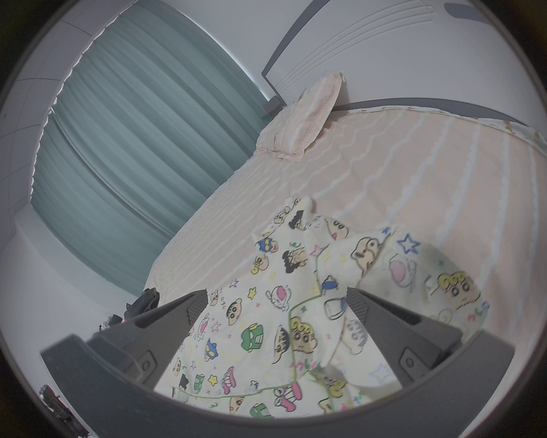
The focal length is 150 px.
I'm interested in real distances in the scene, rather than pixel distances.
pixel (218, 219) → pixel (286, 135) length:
18.6 in
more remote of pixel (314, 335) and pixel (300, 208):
Pixel (300, 208)
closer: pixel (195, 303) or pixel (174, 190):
Pixel (195, 303)
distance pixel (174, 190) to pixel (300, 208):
57.7 in
